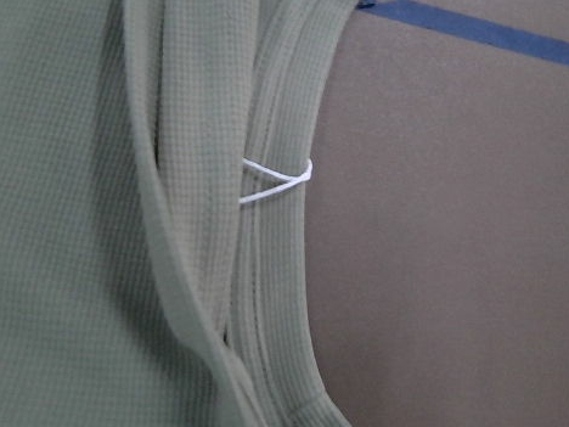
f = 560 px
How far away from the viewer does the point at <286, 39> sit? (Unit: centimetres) 19.8 centimetres
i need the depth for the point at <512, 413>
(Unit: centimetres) 18.4 centimetres
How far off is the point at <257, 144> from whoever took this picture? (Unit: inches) 7.3 inches
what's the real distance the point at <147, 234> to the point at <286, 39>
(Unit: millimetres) 85 millimetres
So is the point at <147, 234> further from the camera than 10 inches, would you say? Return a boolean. false
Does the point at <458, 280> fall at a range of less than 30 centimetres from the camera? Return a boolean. true
